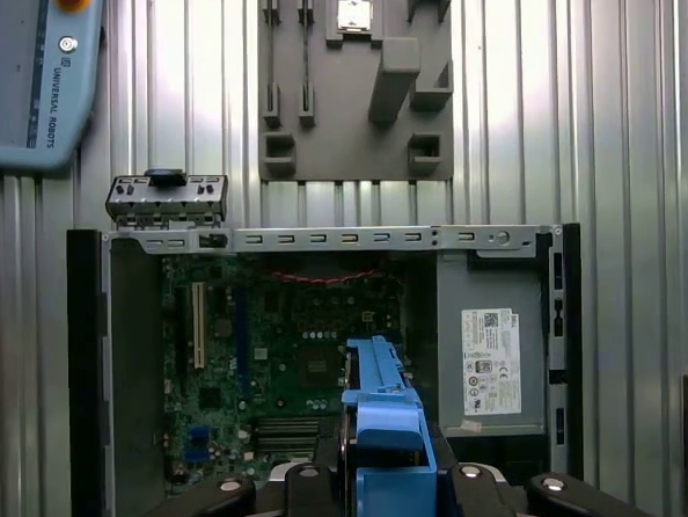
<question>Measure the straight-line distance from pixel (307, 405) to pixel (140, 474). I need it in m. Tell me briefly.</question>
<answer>About 0.162 m.</answer>
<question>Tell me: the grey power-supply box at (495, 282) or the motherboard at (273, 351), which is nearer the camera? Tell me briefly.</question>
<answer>It looks like the grey power-supply box is nearer.</answer>
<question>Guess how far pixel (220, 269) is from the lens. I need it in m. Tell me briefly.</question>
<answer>It's roughly 0.471 m from the lens.</answer>
